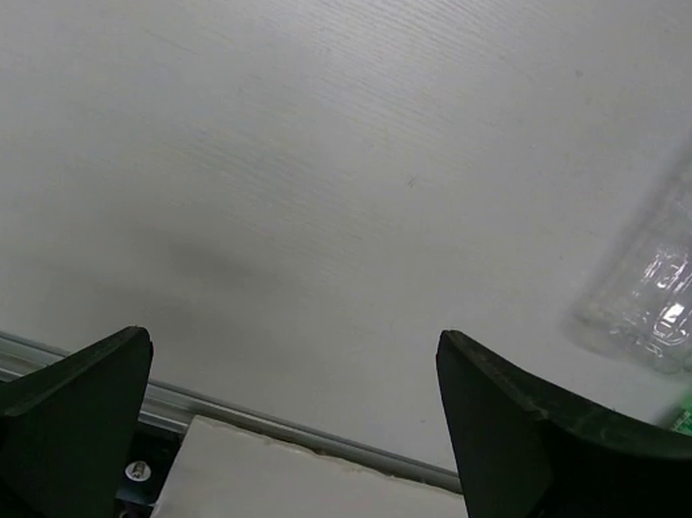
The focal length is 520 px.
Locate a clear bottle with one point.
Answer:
(678, 278)

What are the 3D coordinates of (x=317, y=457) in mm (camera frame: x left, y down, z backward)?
(23, 157, -403)

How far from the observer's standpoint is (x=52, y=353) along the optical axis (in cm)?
34.8

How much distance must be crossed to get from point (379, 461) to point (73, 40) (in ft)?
1.201

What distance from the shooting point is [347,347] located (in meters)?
0.378

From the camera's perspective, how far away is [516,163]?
1.147 ft

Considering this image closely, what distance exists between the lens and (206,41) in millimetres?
298

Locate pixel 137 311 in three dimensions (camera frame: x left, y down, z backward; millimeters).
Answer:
(143, 36, -347)

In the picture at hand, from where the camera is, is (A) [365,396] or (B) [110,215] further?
(A) [365,396]

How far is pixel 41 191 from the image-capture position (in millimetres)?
312

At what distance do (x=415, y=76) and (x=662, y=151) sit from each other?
17.7 cm

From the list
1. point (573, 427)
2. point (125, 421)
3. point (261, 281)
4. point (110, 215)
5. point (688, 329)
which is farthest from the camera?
point (688, 329)

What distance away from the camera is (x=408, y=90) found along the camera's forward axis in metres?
0.324

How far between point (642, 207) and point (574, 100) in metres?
0.094

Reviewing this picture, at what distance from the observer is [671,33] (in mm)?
336

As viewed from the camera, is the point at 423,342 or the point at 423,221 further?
the point at 423,342

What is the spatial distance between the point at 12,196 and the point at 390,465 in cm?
34.0

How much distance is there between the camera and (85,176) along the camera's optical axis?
0.313 meters
